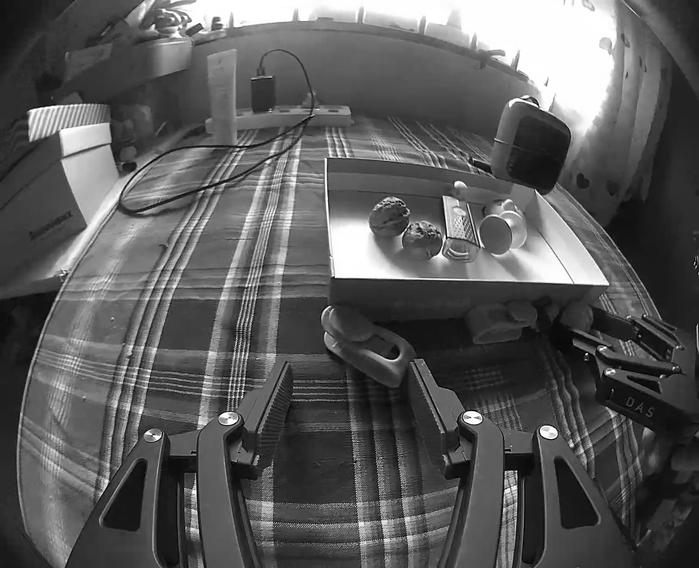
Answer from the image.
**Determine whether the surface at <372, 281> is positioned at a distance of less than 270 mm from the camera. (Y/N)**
Y

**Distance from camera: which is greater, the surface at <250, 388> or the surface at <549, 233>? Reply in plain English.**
Farther: the surface at <549, 233>

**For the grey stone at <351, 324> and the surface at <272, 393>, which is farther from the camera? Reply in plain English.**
It's the grey stone at <351, 324>.

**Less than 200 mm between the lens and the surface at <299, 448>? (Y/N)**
Y

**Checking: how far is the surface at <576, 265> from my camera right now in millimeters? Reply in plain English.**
I'd say 192 mm.

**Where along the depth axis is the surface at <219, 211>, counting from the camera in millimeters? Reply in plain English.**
Its depth is about 210 mm.

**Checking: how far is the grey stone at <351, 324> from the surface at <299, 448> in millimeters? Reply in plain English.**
Close to 64 mm.

